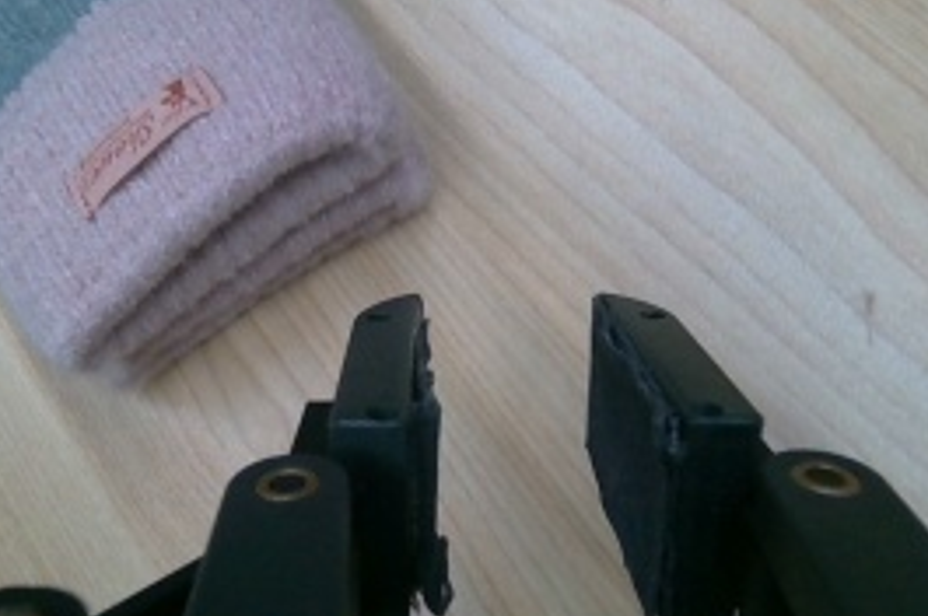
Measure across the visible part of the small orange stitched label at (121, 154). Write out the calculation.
Real size ≈ 3.1 cm
Endpoints: (74, 197), (208, 79)
Size in pixels = √((208 - 74)² + (197 - 79)²) = 179 px
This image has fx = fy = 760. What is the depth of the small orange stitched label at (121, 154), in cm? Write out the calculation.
Depth = focal length × real size / size in pixels = 760 × 3.1 / 179 = 13.2 cm
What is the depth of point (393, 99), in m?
0.137
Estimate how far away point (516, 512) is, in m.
0.144
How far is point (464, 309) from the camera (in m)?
0.155
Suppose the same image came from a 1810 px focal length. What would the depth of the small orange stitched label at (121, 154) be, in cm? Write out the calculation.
Depth = focal length × real size / size in pixels = 1810 × 3.1 / 179 = 31.3 cm
